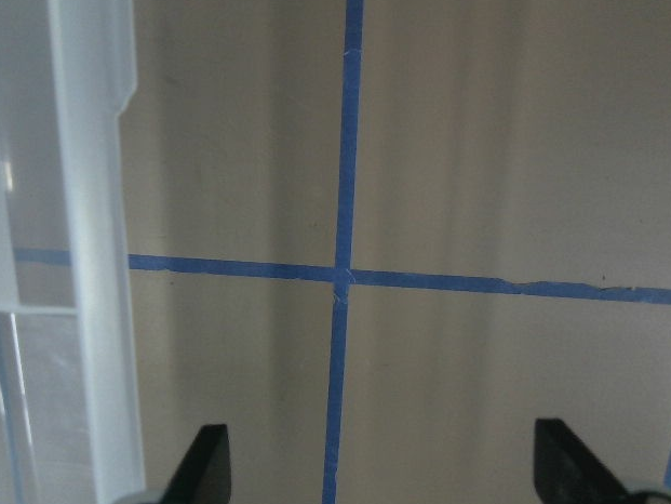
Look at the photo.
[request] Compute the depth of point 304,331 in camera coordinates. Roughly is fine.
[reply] 34 centimeters
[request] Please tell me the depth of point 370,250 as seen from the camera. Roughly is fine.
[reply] 32 centimeters
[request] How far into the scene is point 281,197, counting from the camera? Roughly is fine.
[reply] 32 centimeters
